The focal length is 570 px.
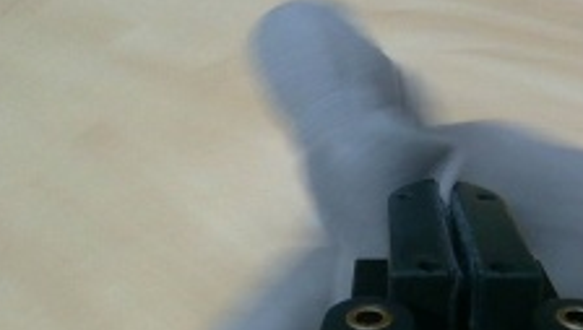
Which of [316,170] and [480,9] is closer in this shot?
[316,170]

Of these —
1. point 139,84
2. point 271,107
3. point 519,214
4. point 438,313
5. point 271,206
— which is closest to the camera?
point 438,313

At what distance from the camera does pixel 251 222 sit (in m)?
0.217

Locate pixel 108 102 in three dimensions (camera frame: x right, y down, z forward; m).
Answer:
(-0.083, -0.028, 0.281)

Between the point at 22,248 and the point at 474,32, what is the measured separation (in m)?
0.207

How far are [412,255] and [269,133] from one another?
0.161 meters

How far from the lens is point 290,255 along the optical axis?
0.666 feet

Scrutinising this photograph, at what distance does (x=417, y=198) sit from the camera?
113 mm

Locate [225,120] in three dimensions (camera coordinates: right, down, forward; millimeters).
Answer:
(-27, -19, 252)

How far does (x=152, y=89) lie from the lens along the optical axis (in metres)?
0.278

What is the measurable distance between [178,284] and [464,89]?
13.4 centimetres

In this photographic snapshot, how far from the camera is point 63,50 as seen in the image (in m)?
0.316

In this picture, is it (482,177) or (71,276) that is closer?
(482,177)

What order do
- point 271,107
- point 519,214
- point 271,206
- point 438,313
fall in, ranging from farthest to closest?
point 271,107
point 271,206
point 519,214
point 438,313

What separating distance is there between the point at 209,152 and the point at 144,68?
2.74 inches

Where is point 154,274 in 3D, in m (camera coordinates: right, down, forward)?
(-0.049, 0.040, 0.216)

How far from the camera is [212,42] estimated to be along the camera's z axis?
28.7 cm

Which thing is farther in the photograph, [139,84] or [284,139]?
[139,84]

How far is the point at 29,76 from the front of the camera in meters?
0.310

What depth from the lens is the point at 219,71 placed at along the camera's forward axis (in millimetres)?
272

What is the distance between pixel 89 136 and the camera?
0.270 meters

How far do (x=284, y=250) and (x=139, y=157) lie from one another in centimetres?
8.6

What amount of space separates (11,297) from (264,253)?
0.099 metres
